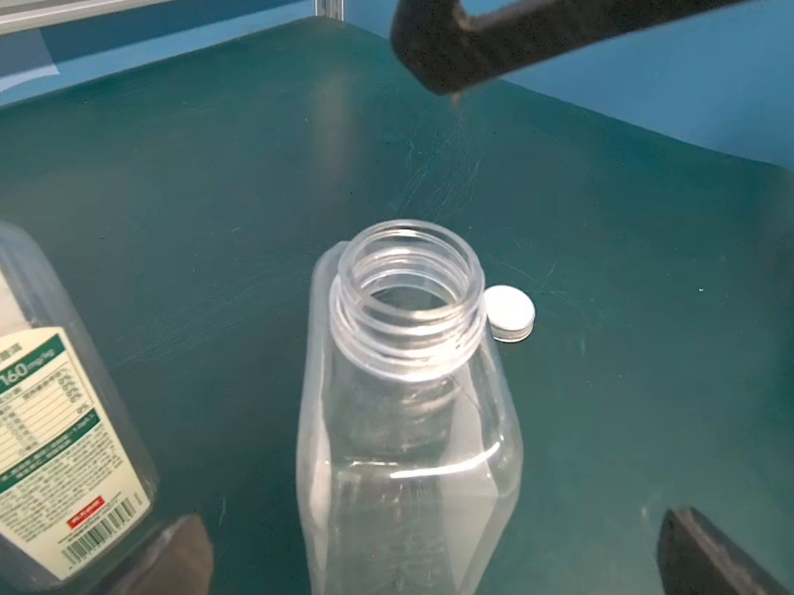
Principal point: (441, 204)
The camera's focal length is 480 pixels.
1. Locate the white label in 3D relative to the camera. Output x, y, z in cm, where the axes are x right, y up, z backward.
-12.6, -4.8, -14.0
